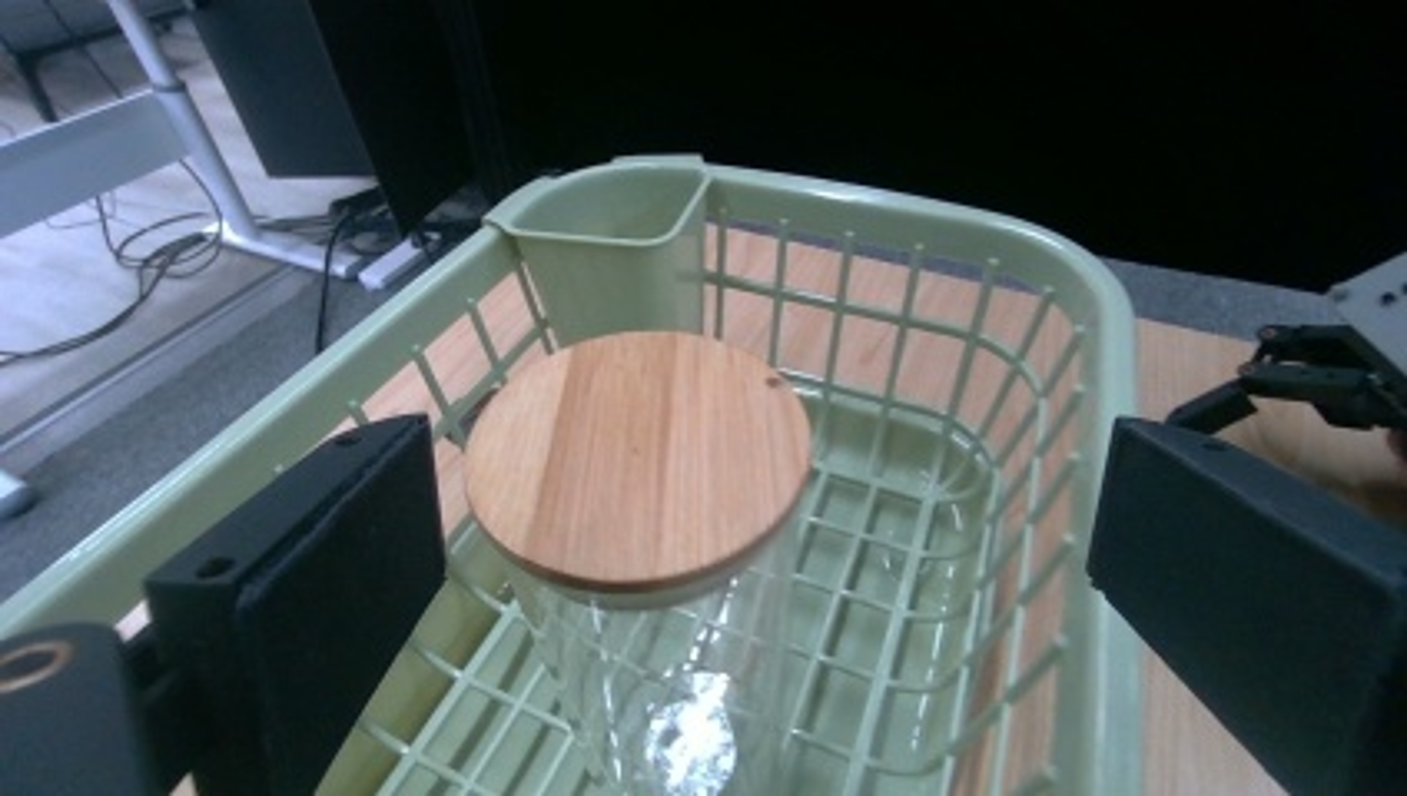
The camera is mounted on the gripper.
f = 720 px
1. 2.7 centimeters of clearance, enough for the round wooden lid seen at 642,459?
no
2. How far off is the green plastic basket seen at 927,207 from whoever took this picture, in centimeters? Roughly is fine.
28
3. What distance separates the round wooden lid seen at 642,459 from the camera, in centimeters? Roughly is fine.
14
